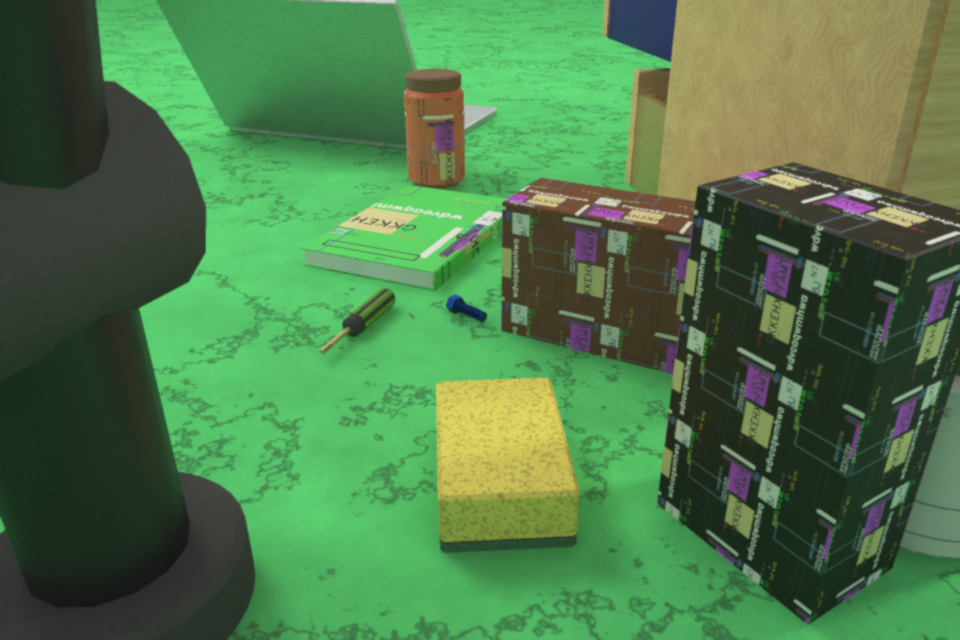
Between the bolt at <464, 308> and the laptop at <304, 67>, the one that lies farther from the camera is the laptop.
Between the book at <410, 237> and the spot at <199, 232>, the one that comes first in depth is the spot at <199, 232>.
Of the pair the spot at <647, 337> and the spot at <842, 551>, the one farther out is the spot at <647, 337>.
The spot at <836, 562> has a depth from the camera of 32 centimetres.
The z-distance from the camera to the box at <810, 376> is 30 centimetres.
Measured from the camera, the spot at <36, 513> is 28 centimetres away.
